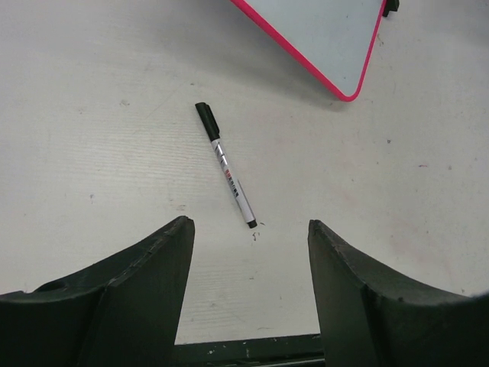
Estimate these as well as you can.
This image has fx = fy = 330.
| the black marker cap at (204, 111) forward offset from the jaw tips along the tool axis | 196 millimeters |
| side offset from the gripper to the black marker cap at (204, 111) | left 55 millimeters |
